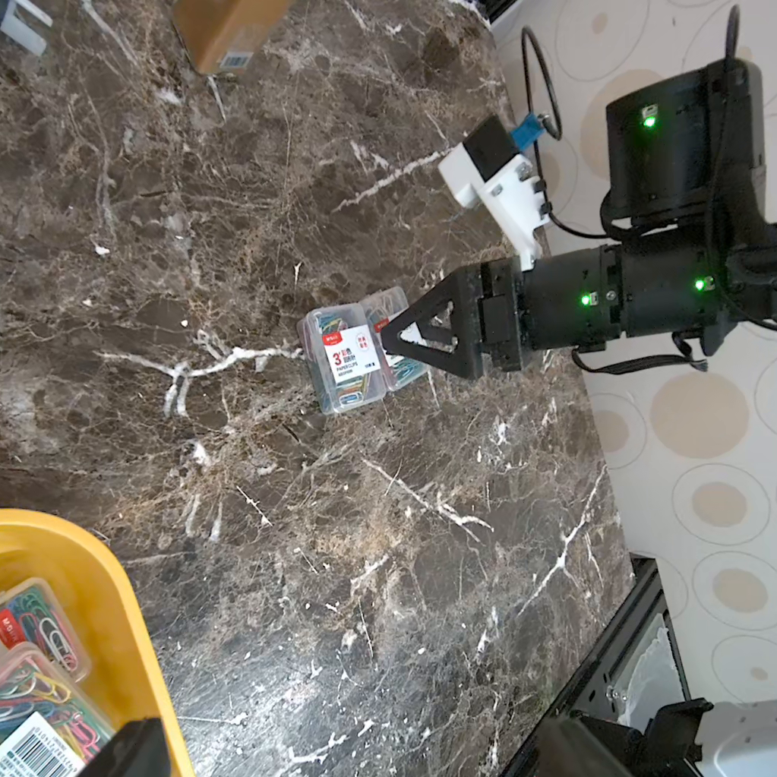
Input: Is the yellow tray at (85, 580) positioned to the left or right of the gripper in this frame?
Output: Confirmed: left.
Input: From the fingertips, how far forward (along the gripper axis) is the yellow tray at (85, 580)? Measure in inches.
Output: 4.6 inches from the fingertips.
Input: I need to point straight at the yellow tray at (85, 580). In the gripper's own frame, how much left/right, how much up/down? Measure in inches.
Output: It's 4.6 inches left and 2.4 inches down.
